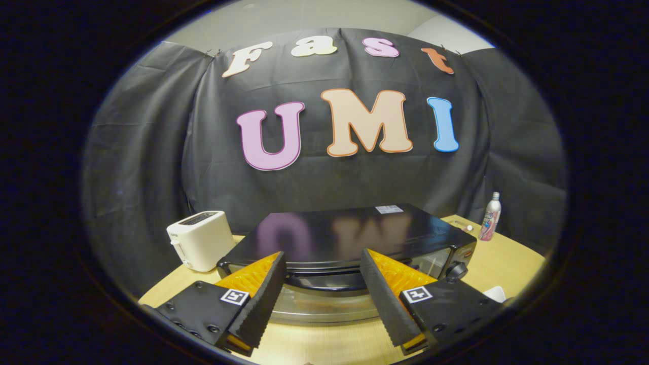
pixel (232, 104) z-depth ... 22.9 inches.
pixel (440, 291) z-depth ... 2.2 inches.
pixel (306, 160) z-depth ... 24.6 inches.
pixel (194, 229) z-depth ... 13.2 inches.
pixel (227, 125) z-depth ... 23.6 inches.
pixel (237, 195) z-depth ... 25.8 inches.
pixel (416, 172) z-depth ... 24.9 inches.
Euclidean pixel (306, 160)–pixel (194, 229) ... 18.9 inches.
